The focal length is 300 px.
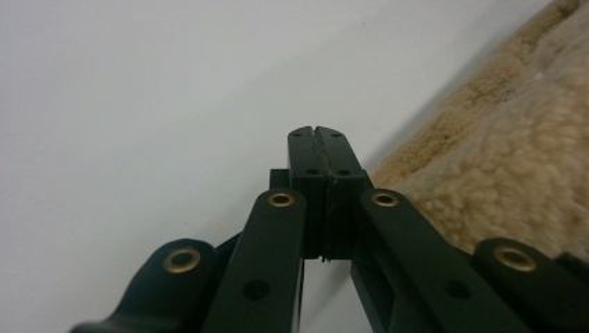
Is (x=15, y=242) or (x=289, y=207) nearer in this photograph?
(x=289, y=207)

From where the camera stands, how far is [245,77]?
228mm

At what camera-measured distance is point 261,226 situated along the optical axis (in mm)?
69

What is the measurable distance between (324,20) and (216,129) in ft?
0.557

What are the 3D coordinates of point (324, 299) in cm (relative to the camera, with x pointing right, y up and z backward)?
(1.4, -6.4, -14.5)

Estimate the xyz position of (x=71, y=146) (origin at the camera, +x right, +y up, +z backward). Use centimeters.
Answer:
(-12.9, 1.2, -17.3)

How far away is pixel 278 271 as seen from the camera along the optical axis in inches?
2.22

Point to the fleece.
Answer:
[506,160]

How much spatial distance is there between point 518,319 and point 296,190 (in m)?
0.057

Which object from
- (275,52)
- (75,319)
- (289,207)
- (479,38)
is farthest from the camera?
(479,38)

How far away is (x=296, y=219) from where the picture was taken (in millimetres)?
72

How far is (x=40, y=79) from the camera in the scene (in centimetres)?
19.8

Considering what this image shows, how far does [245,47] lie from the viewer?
24.8cm

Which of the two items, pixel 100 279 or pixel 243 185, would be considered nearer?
pixel 100 279

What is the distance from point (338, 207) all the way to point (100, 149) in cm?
15.5

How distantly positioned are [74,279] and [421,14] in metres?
0.371

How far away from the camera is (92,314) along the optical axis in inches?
5.06

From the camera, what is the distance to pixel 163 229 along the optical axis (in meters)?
0.154
